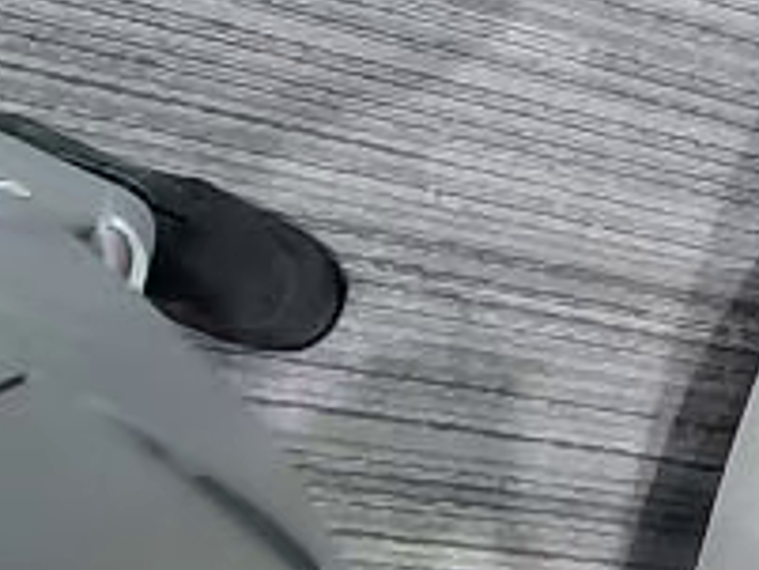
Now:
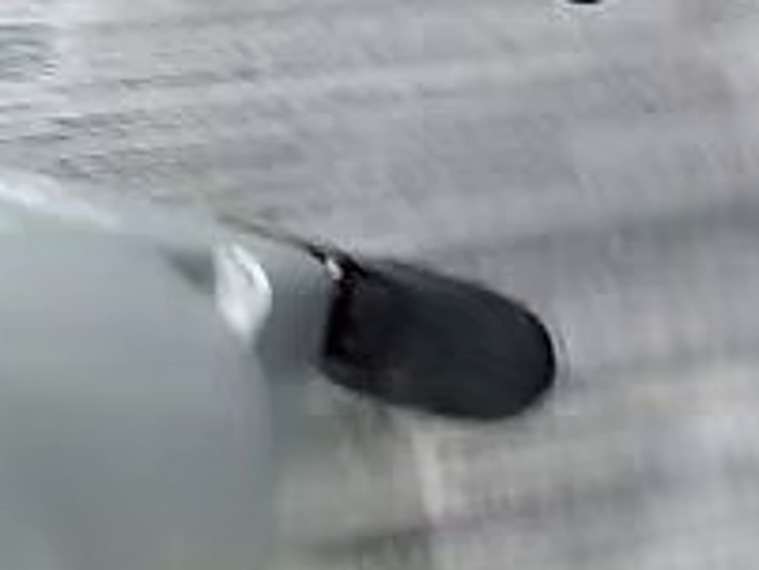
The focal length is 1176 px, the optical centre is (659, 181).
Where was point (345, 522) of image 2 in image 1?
hidden
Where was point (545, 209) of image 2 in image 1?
[378, 207]
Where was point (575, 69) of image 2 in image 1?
[461, 85]
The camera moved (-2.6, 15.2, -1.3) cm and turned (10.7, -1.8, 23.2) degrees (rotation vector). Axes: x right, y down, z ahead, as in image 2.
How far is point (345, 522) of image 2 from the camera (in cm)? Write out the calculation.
In image 1: hidden, so can't triangulate
Depth ≈ 53.5 cm
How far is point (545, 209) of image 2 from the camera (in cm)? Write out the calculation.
In image 1: (378, 207)
Lens distortion: small
Corrected for the turn = (378, 207) rotated by (-10.7, 1.8, -23.2) degrees = (486, 528)
Disparity in y = 528 - 209 = 319 px
Pixels from centre = 528 - 181 = 347 px
Depth = (focal length × move down - pixels from centre × move ahead) / disparity = (1176 × 15.2 - 347 × (-1.3)) / 319 = (17875.2 - (-451.1)) / 319 = 18326.3 / 319 = 57.4 cm
